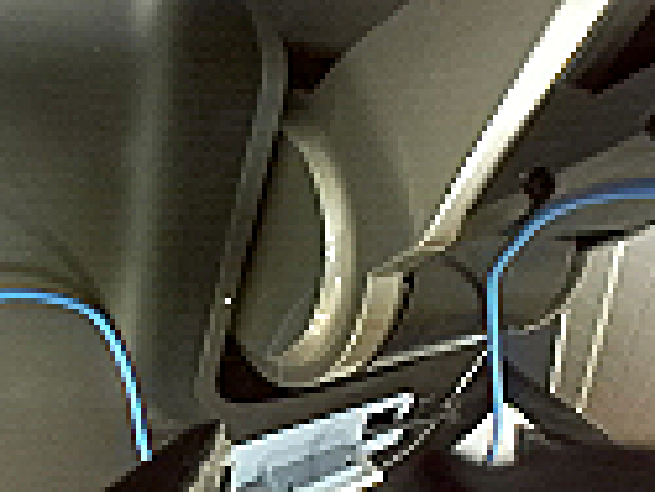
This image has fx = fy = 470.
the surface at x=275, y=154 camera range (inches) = 7.5
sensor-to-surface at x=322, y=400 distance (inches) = 12.9
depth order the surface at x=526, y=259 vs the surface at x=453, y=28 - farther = surface at x=526, y=259
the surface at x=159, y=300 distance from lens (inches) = 8.5
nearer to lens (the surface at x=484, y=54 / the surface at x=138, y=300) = surface at x=484, y=54
